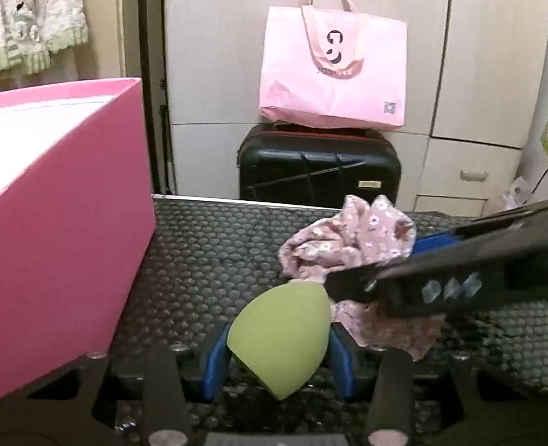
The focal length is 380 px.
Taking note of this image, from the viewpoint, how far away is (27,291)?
0.103 meters

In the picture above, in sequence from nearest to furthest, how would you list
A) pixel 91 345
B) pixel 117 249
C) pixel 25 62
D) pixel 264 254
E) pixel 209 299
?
pixel 91 345 < pixel 117 249 < pixel 209 299 < pixel 264 254 < pixel 25 62

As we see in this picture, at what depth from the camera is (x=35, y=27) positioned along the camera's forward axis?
69.5 centimetres

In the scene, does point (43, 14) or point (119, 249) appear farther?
point (43, 14)

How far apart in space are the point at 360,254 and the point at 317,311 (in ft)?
0.238

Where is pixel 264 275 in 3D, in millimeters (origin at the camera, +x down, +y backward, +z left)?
(33, -233, 6)

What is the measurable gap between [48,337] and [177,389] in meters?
0.072

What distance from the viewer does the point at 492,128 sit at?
36.78 inches

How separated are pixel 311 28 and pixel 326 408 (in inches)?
30.73

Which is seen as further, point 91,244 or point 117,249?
point 117,249

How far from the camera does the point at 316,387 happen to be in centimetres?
16.5

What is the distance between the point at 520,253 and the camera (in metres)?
0.095

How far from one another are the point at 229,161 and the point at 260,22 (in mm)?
377

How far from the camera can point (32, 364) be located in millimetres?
102

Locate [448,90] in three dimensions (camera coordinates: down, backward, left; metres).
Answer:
(-0.357, -0.883, -0.462)

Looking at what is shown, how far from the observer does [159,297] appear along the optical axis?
0.695ft

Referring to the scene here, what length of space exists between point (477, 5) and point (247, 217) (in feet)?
2.987

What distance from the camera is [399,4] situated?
767 mm

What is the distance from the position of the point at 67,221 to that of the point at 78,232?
0.011 metres

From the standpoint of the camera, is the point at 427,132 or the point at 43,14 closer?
the point at 43,14

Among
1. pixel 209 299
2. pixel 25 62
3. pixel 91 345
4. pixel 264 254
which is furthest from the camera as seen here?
pixel 25 62

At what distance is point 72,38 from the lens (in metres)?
0.757

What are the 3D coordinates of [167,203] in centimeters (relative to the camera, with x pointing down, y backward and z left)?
(-1.7, -30.1, 8.7)
